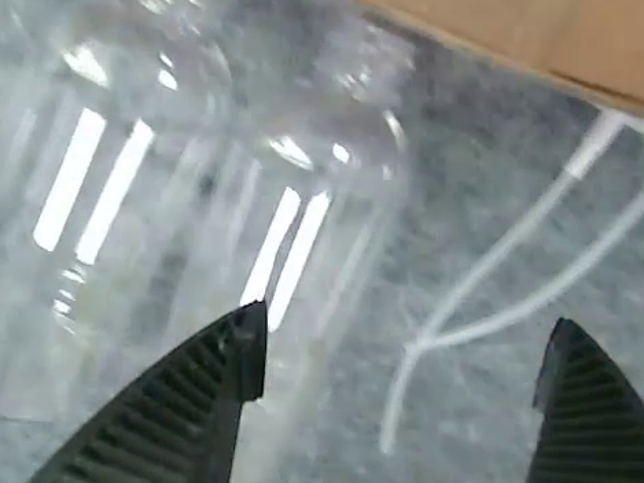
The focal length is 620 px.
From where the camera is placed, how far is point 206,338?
0.12 m

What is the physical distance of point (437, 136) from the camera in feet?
0.52

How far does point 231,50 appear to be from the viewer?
5.97 inches

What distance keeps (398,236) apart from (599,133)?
0.188 ft

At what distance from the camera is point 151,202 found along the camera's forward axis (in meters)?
0.17

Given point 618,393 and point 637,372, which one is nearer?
point 618,393

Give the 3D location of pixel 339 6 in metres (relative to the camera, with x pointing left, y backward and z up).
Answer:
(-0.004, -0.147, 0.057)

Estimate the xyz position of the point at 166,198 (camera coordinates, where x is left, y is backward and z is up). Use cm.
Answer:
(4.2, -16.6, 1.2)

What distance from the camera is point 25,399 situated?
19.1 centimetres

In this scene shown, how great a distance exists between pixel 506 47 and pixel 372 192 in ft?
0.16

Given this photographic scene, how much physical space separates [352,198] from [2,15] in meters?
0.10

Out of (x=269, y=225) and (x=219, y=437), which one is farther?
(x=269, y=225)

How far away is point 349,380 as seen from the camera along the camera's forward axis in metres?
0.19

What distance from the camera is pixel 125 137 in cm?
16.1

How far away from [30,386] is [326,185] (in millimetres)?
109

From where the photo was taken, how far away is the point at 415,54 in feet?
0.49

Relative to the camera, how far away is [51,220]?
17.0 centimetres

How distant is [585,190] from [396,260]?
5.3 cm

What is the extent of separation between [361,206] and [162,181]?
0.175 ft

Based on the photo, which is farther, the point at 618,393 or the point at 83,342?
the point at 83,342

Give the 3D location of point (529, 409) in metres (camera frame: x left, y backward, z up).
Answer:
(-0.062, -0.188, -0.051)
